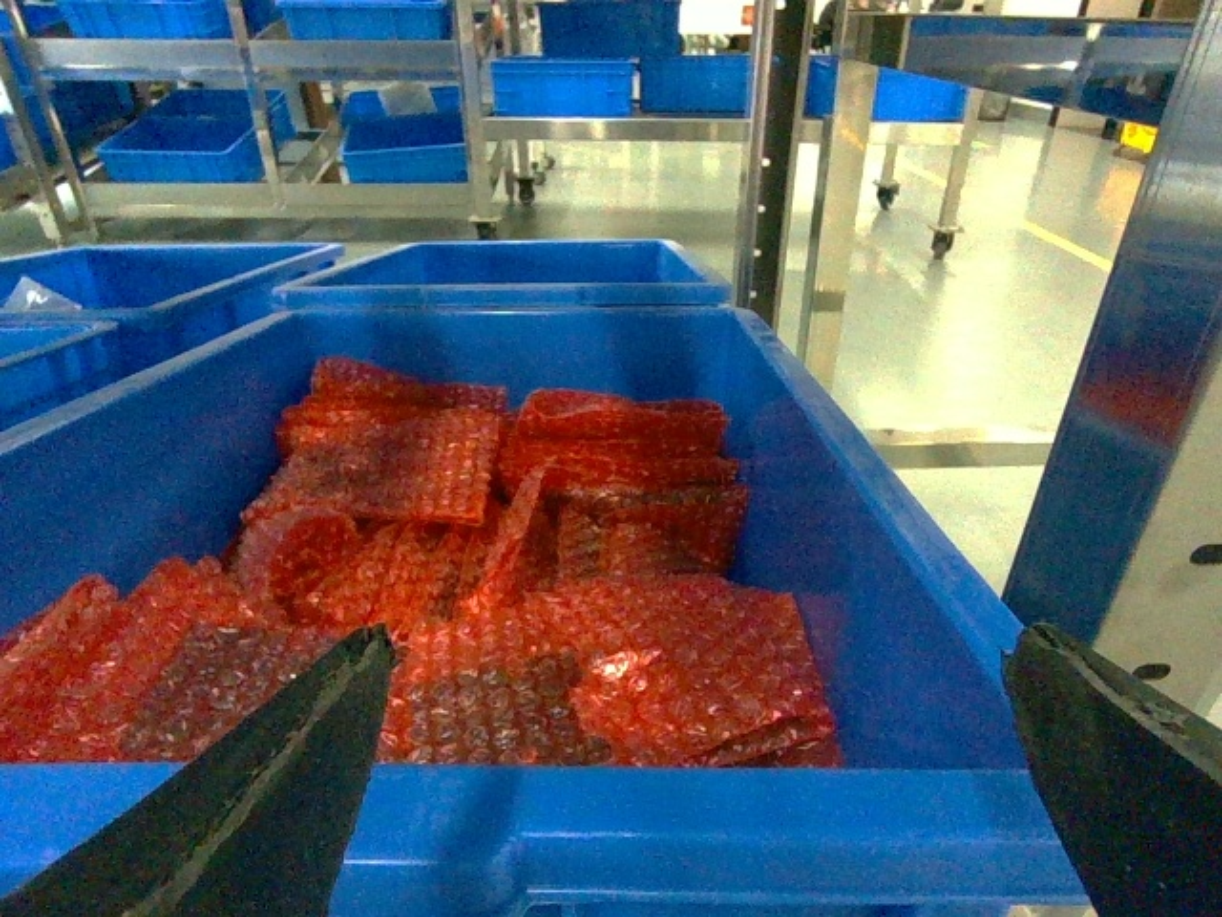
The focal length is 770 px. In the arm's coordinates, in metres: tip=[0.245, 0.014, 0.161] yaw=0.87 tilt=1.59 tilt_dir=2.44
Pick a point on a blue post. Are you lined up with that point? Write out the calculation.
Blue post: pixel (1127, 383)
Where the gripper would land if lowered straight down: (676, 875)
Gap right in the picture ≈ 0.137 m
Gap up in the picture ≈ 0.132 m
Picture right, in the arm's axes = (cos(yaw), sin(yaw)) = (cos(0.87), sin(0.87)) = (0.645, 0.764)
Picture up, in the arm's axes = (-sin(yaw), cos(yaw)) = (-0.764, 0.645)
Move = gap right × picture right + gap up × picture up = 0.137 × (0.645, 0.764) + 0.132 × (-0.764, 0.645) = (-0.012, 0.190) m
New position = tip + move = (0.245, 0.014) + (-0.012, 0.190) = (0.233, 0.204) m
Length of the move = √((-0.012)² + 0.190²) = 0.190 m
Lined up (within 0.02 m)? 0.190 ≥ 0.02, so no
